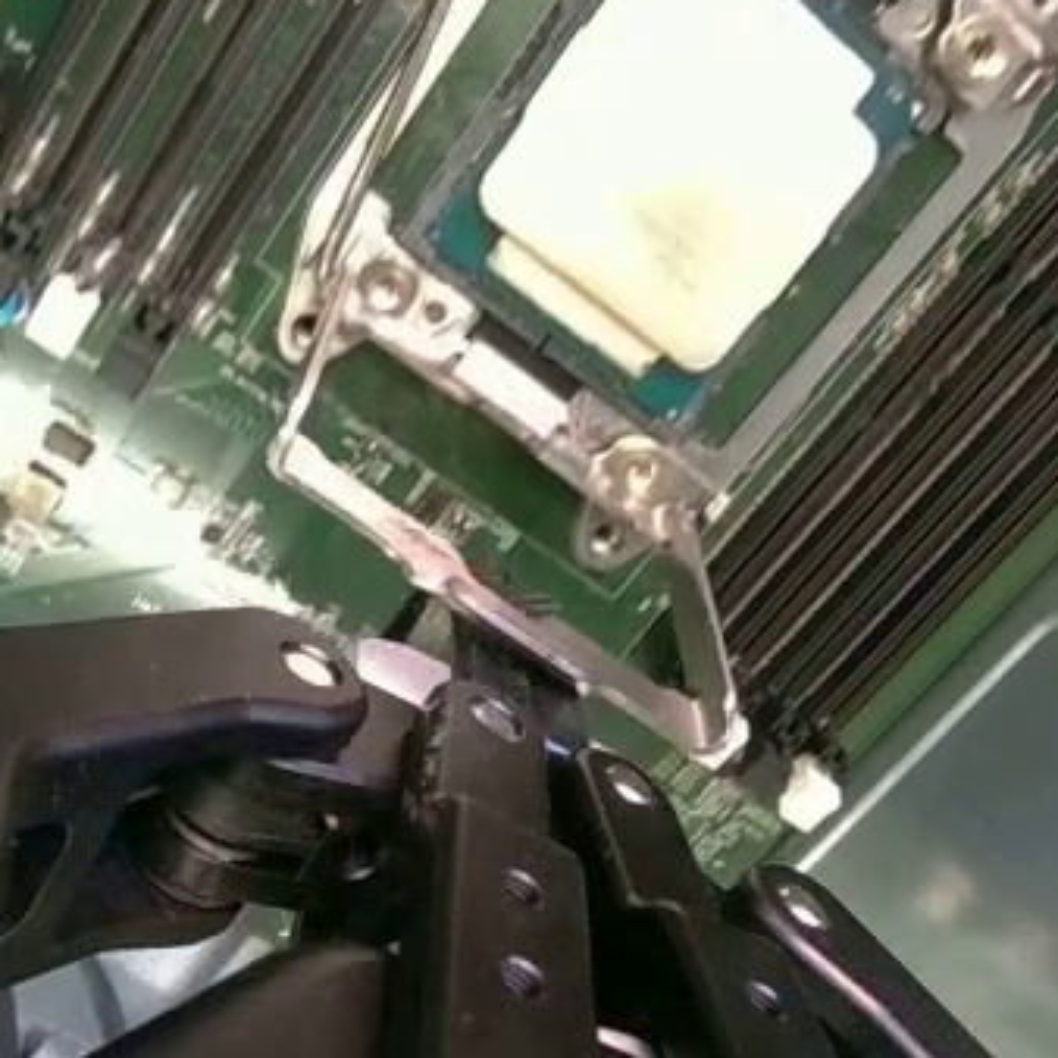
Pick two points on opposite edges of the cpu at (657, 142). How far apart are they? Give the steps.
Actual size ~ 4.3 cm
Edges: (557, 65), (806, 255)
Size in pixels = sqrt((806 - 557)**2 + (255 - 65)**2) = 313 px
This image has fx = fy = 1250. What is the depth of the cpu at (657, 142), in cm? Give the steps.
Distance = focal length * actual size / size in pixels = 1250 * 4.3 / 313 = 17.2 cm
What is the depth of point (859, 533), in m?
0.197
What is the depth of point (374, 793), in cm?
12.2
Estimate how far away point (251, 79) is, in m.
0.166
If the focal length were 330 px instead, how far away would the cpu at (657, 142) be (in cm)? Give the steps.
Distance = focal length * actual size / size in pixels = 330 * 4.3 / 313 = 4.5 cm
